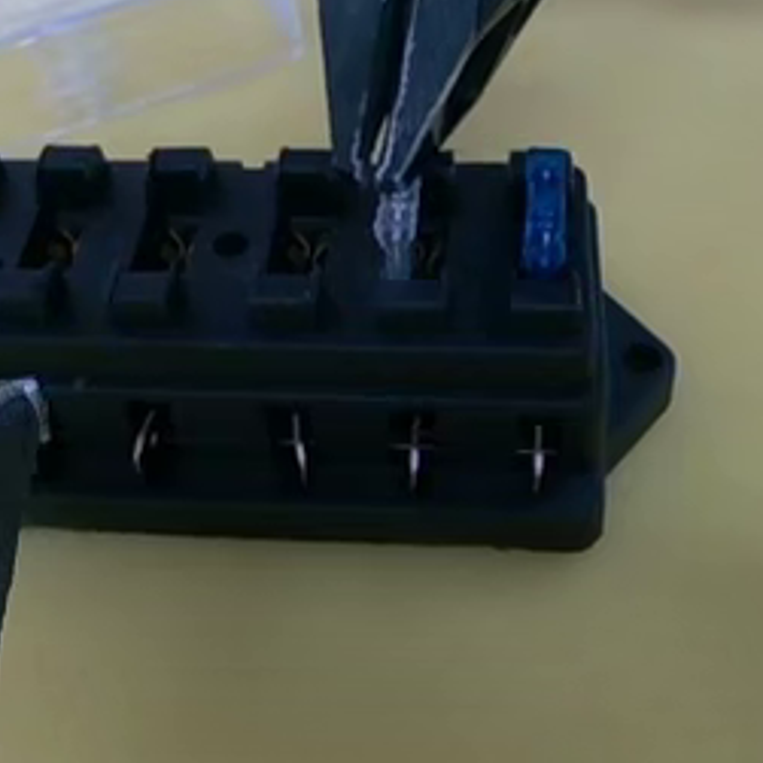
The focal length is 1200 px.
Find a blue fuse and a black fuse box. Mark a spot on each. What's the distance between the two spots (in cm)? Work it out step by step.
Blue fuse: at (551, 168), depth ≈ 14.6 cm
Black fuse box: at (238, 372), depth ≈ 14.1 cm
Gap across the image ≈ 4.5 cm
Depth gap = 14.6 − 14.1 = 0.5 cm
Straight-line distance = √(gap across the image² + depth gap²) = √(4.5² + 0.5²) = 4.5 cm
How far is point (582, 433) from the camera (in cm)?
13.9
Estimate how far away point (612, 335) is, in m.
0.161
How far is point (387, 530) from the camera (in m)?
0.148
